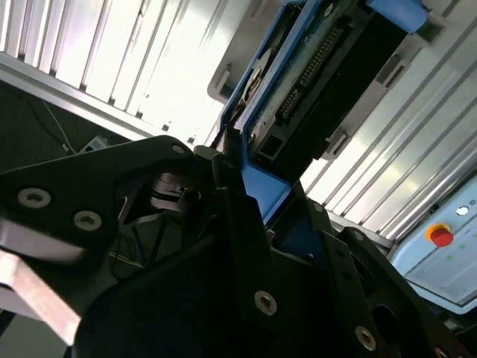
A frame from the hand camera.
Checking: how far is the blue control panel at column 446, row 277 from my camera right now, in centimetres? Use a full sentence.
Looking through the camera, the blue control panel at column 446, row 277 is about 52.5 centimetres away.

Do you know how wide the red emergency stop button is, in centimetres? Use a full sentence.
The breadth of the red emergency stop button is about 3.2 centimetres.

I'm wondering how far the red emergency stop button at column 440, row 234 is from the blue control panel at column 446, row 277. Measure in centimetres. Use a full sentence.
The 3D distance between the blue control panel at column 446, row 277 and the red emergency stop button at column 440, row 234 comes to 13.1 centimetres.

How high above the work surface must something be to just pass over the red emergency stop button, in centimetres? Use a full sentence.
Measured up from the work surface, the highest point of the red emergency stop button is at 5.5 centimetres.

